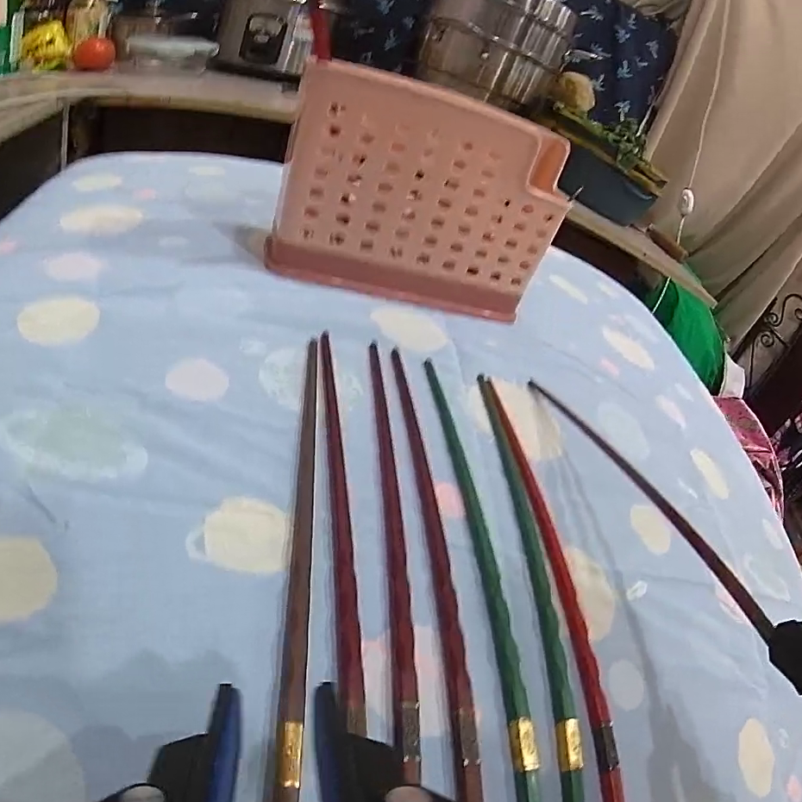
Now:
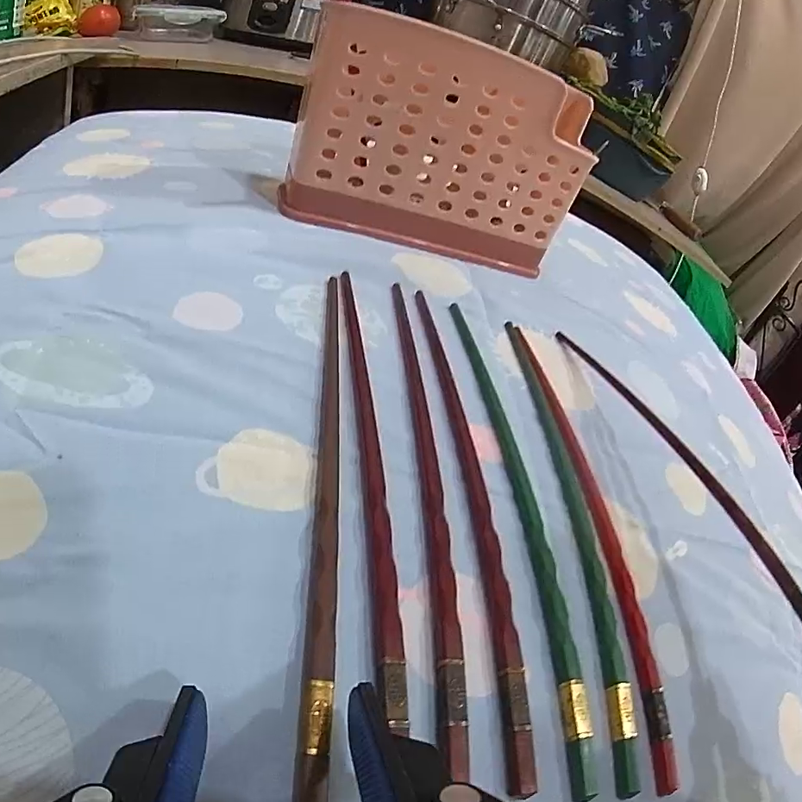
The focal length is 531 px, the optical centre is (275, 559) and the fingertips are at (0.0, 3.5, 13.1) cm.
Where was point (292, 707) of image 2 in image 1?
[268, 745]
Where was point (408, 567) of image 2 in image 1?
[372, 621]
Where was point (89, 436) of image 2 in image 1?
[92, 505]
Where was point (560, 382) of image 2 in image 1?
[527, 433]
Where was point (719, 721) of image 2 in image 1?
[679, 746]
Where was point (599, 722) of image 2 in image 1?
[547, 754]
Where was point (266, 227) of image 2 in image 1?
[252, 287]
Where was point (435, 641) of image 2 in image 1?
[393, 686]
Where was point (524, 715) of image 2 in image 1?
[474, 751]
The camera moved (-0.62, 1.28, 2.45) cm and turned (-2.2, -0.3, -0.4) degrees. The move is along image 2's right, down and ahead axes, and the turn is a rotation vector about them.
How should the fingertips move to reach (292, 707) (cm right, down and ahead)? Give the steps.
Same point in image 1: (268, 745)
Lens distortion: too large to triangulate
Estimated depth ≈ 13.5 cm
Right of the camera = (x - centre x) · depth / focal length = (292 - 275) · 13.5 / 531 = 0.4 cm
Down from the camera = (y - centre y) · depth / focal length = (707 - 559) · 13.5 / 531 = 3.8 cm
Offset = (right, down, depth) - fingertips = (0.4, 3.8, 13.5) - (0.0, 3.5, 13.1) = (0.4, 0.3, 0.4) cm
If I closed now, would that point be between the fingertips? yes
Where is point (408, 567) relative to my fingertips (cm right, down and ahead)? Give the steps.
Same point in image 1: (372, 621)
Lens distortion: small
With the camera's turn undone = (372, 621) rotated by (2.2, 0.3, 0.4) degrees = (374, 601)
Disparity in x = 374 - 408 = -34 px
Pixels from centre = 374 - 275 = 99 px
Depth = (focal length · move right - pixels from centre · move ahead) / disparity = (531 · (-0.62) - 99 · 2.45) / (-34) = (-329.22 - 242.55) / (-34) = -571.77 / (-34) = 16.8 cm
Right of the camera = (x - centre x) · depth / focal length = (408 - 275) · 16.8 / 531 = 4.2 cm
Down from the camera = (y - centre y) · depth / focal length = (567 - 559) · 16.8 / 531 = 0.3 cm
Offset = (right, down, depth) - fingertips = (4.2, 0.3, 16.8) - (0.0, 3.5, 13.1) = (4.2, -3.2, 3.7) cm
If I closed now, would that point be between the fingertips? no
